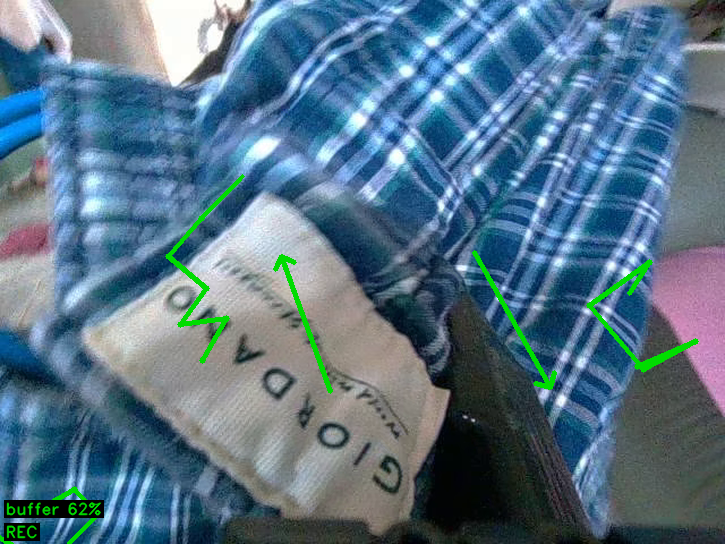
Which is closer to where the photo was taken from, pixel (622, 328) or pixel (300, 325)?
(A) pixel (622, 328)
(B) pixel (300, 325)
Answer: (B) pixel (300, 325)
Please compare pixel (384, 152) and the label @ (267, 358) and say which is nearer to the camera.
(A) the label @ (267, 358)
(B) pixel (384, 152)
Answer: (A) the label @ (267, 358)
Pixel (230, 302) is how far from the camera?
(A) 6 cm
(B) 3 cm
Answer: (A) 6 cm
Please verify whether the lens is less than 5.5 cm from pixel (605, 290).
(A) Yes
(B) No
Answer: (B) No
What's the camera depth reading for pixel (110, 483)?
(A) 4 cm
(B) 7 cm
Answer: (B) 7 cm
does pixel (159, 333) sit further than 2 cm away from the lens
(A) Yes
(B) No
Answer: (A) Yes
